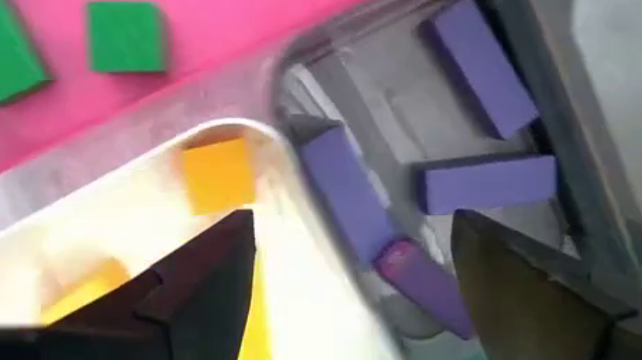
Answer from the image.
what's the real distance the white tray at (44, 267) to pixel (244, 296)
(in mm) Roughly is fine. -> Roughly 174 millimetres.
Distance of the white tray at (44, 267) from camera < 100 millimetres? -> No.
Estimate depth: the dark tray at (566, 182). (in mm) Roughly is fine. -> Roughly 257 millimetres.
Next, the distance between pixel (104, 120) and the dark tray at (566, 182). (in mm) Roughly is fine. -> Roughly 247 millimetres.
the depth at pixel (514, 215)? (in mm) Roughly is fine. -> Roughly 270 millimetres.
